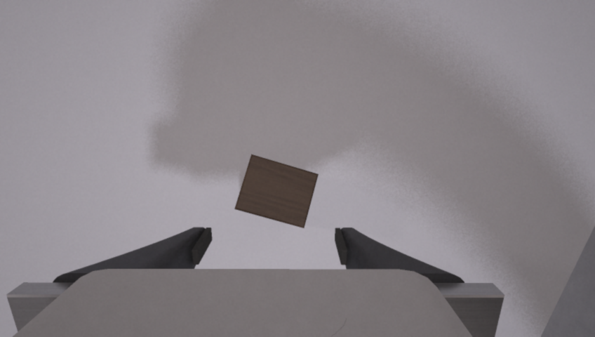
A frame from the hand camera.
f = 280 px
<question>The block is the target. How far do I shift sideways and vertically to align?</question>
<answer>0.0 centimeters to the right, then 1.2 centimeters up</answer>
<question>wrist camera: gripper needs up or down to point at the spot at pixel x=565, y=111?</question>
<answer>up</answer>
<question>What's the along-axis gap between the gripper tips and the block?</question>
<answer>2.4 centimeters</answer>
